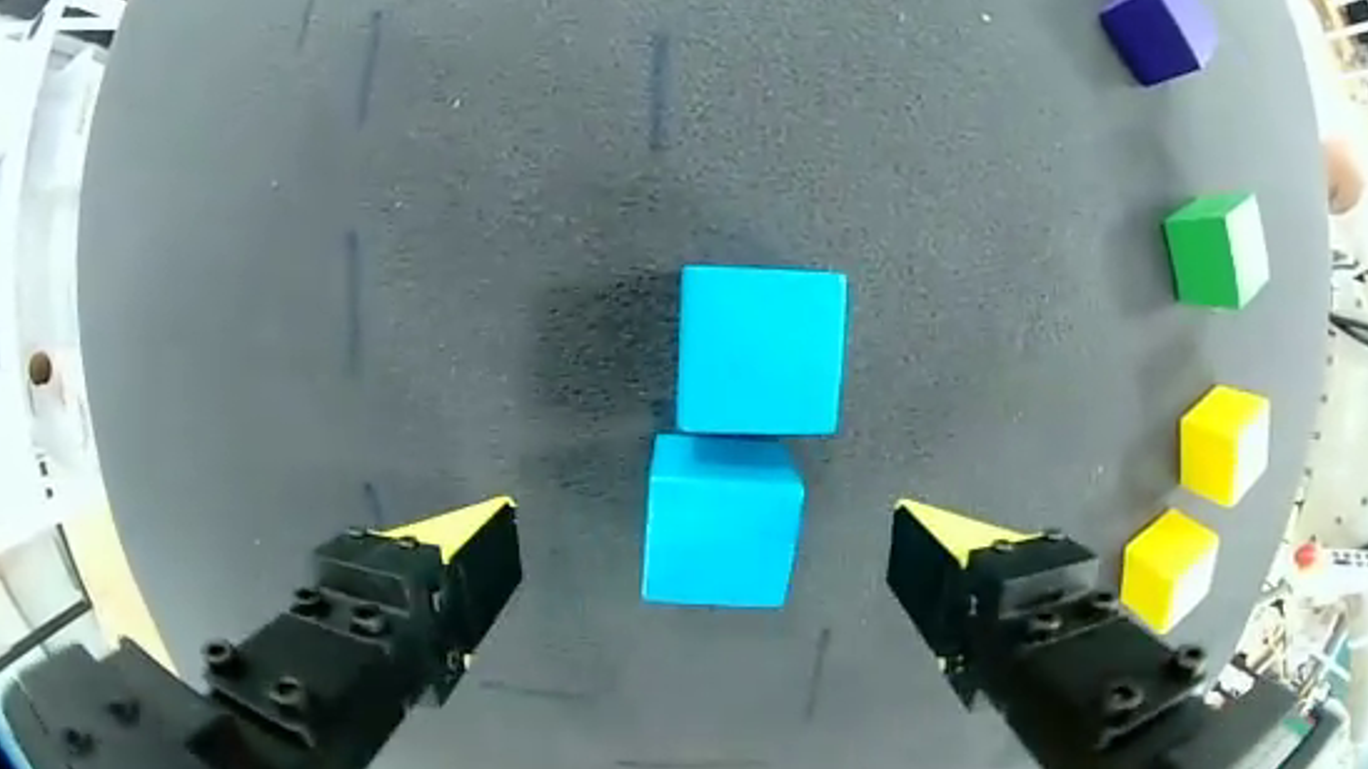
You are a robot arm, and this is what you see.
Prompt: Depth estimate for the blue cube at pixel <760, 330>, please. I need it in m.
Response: The depth is 0.093 meters.

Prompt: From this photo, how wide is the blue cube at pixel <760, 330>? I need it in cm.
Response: About 3.0 centimeters across.

